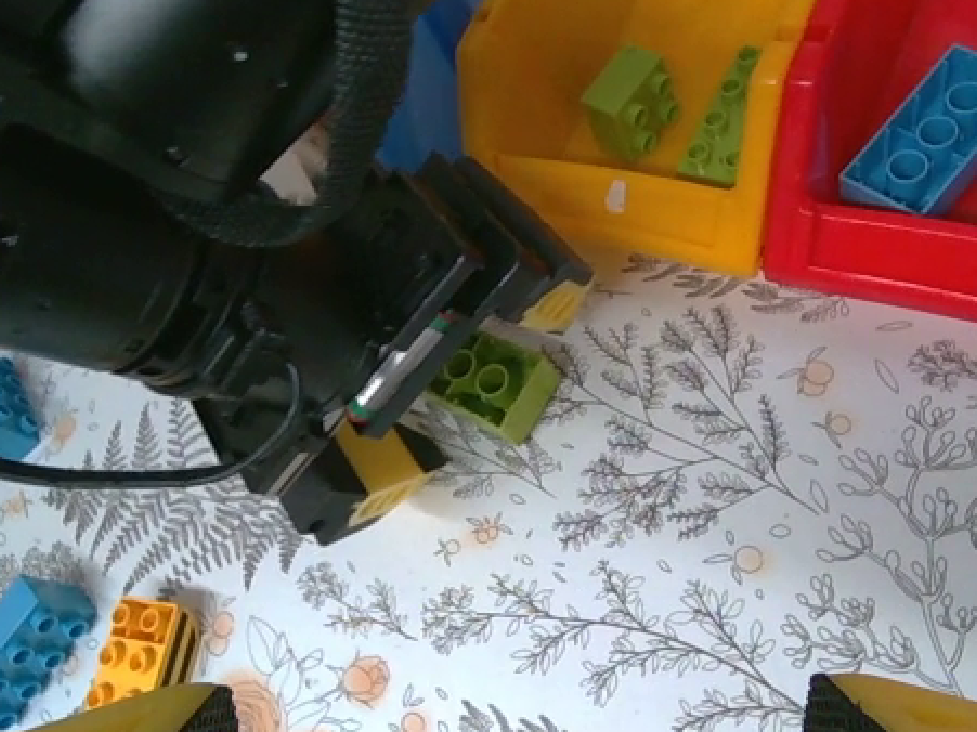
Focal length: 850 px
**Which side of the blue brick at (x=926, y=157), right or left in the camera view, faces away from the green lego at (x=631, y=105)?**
right

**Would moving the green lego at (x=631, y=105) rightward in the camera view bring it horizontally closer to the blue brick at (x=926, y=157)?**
yes

